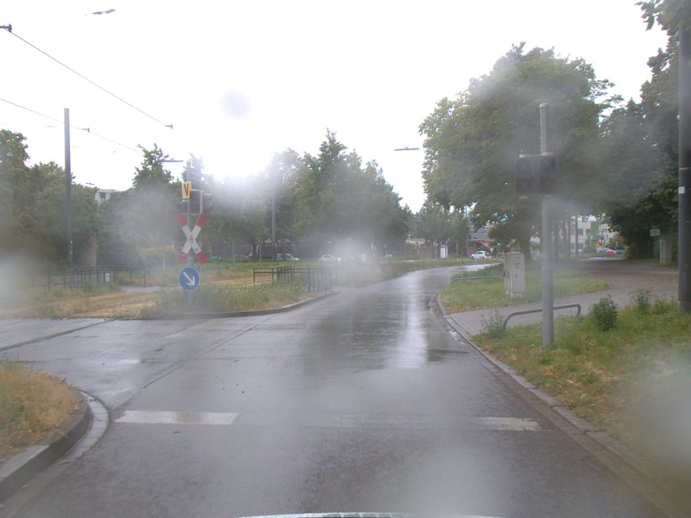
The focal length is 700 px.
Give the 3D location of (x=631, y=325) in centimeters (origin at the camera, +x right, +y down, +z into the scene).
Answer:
(473, 105, 1156)

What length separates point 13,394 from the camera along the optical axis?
6.10 m

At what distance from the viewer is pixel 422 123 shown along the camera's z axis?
61.2m

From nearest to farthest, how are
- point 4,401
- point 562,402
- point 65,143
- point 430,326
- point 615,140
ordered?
point 4,401
point 562,402
point 430,326
point 615,140
point 65,143

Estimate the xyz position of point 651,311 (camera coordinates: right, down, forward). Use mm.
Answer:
(6064, 988, 13836)

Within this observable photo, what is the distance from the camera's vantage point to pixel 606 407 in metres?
6.78

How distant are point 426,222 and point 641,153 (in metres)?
40.3

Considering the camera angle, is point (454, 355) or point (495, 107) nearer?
point (454, 355)

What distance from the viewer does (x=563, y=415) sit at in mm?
6810

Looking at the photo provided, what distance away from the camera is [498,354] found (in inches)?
420

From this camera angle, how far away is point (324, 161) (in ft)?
121

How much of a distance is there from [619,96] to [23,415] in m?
38.6

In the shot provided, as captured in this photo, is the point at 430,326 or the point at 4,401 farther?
the point at 430,326

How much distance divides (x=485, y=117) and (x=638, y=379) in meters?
34.6

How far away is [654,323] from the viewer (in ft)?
36.9

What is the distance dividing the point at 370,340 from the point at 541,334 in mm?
2965

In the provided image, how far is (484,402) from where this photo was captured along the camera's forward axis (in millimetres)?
7190

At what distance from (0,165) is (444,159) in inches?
1296

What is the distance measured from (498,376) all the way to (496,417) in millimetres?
2297

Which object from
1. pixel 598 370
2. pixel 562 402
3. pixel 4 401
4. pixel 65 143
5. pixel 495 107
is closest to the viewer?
pixel 4 401

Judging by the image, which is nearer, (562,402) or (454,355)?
(562,402)

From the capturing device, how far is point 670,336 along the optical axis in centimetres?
981

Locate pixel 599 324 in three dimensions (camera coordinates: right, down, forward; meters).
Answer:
(4.24, 1.04, 11.65)
